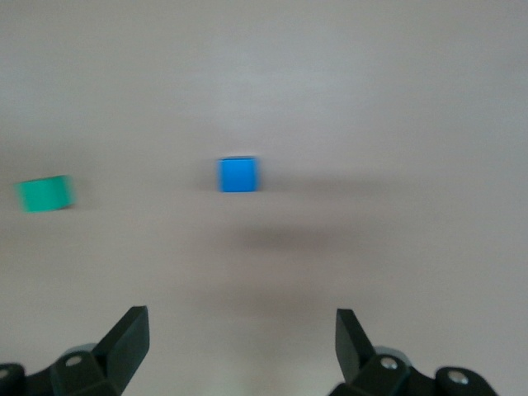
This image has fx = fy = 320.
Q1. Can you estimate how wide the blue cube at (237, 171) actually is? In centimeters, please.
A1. The blue cube at (237, 171): about 5.8 cm.

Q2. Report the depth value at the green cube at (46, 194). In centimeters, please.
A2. I'd say 49.6 cm.

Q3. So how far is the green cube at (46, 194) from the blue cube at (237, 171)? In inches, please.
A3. Looks like 12.0 in.

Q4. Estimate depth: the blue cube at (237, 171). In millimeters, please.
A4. 469 mm, roughly.

